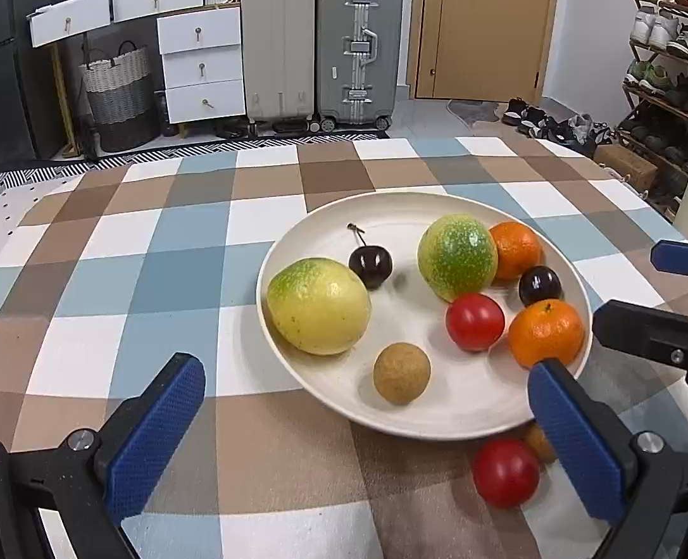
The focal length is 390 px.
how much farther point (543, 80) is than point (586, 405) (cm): 193.7
